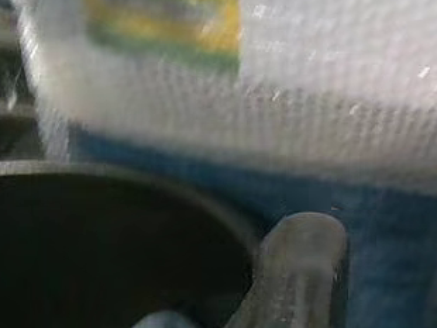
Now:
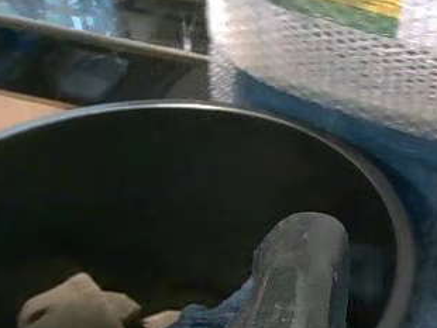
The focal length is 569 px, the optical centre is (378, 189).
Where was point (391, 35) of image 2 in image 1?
[233, 71]
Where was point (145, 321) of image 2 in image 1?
out of view
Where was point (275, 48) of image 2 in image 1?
[109, 95]
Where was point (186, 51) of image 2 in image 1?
[11, 107]
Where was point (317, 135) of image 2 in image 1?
[168, 184]
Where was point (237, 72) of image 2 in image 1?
[69, 125]
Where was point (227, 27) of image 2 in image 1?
[50, 75]
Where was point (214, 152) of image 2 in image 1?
[51, 216]
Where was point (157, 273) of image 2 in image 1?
out of view
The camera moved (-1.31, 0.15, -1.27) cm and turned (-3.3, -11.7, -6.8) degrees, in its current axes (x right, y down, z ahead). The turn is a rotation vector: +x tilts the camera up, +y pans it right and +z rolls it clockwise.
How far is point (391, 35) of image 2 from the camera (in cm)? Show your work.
In image 1: (233, 71)
Lens distortion: small
Corrected for the turn = (233, 71) rotated by (3.3, 11.7, 6.8) degrees = (367, 31)
Shift in x = 367 − 391 = -24 px
Pixels from centre = 367 − 378 = -11 px
Depth = (focal length × move right − pixels from centre × move ahead) ÷ shift = (569 × (-1.31) − (-11) × (-1.27)) ÷ (-24) = (-745.39 − 13.97) ÷ (-24) = -759.36 ÷ (-24) = 31.6 cm
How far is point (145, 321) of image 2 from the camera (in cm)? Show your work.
In image 1: out of view, so can't triangulate
Estimated depth ≈ 44.7 cm
